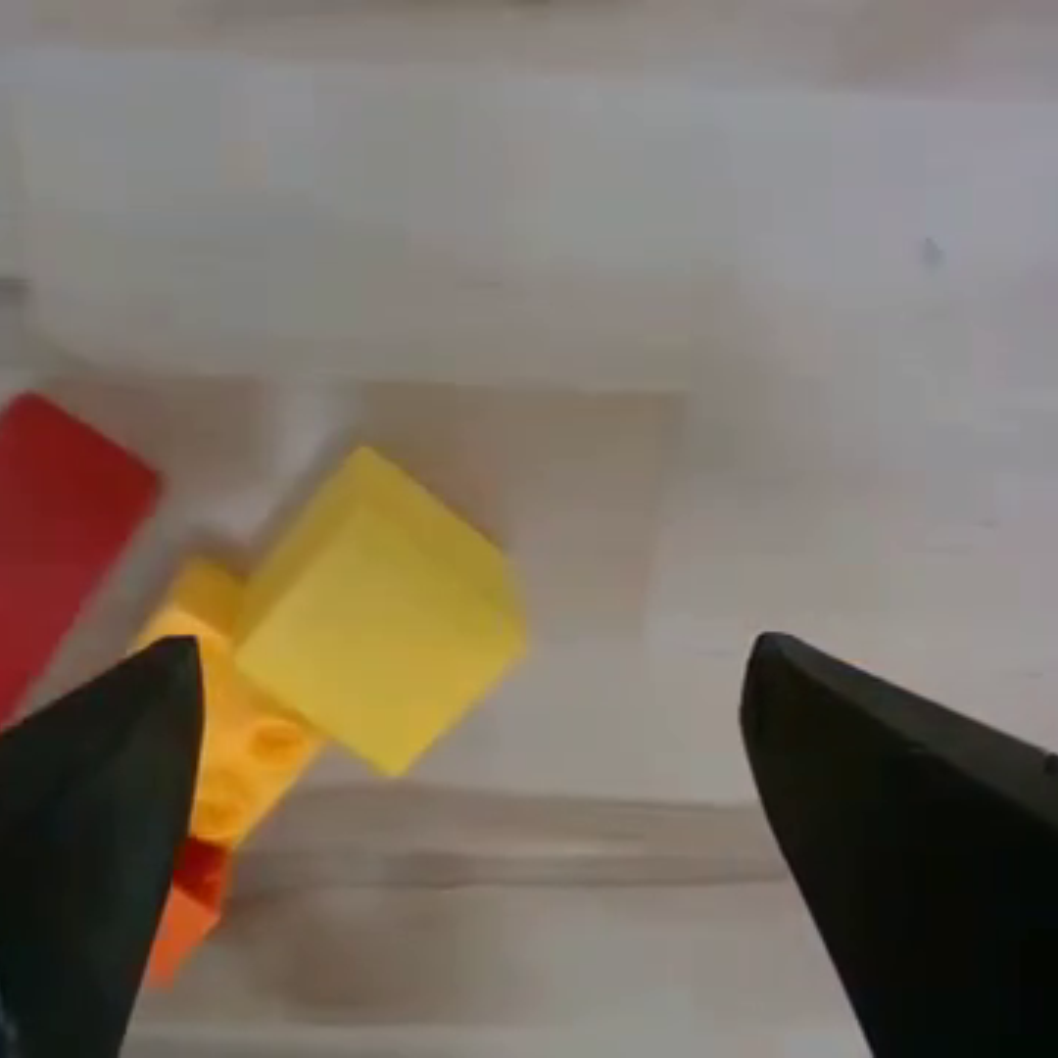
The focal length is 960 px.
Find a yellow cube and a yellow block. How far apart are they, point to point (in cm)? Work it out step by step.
Yellow cube: pixel (380, 618), depth ~ 12.6 cm
Yellow block: pixel (263, 747), depth ~ 14.3 cm
Gap across the image ~ 2.8 cm
Depth gap = 14.3 - 12.6 = 1.7 cm
Straight-line distance = sqrt(gap across the image**2 + depth gap**2) = sqrt(2.8**2 + 1.7**2) = 3.3 cm
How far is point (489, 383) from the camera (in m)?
0.146
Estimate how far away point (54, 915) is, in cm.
6.9
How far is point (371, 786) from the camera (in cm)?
17.3
